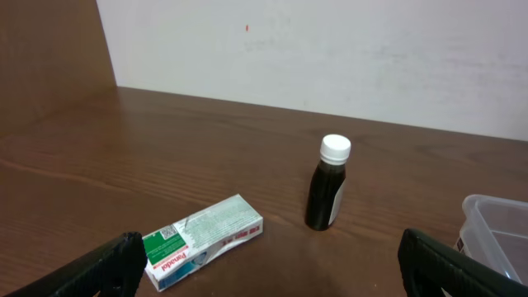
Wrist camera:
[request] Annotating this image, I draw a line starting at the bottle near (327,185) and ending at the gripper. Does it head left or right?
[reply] Left.
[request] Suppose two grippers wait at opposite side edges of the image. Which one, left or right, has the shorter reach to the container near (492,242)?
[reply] Right.
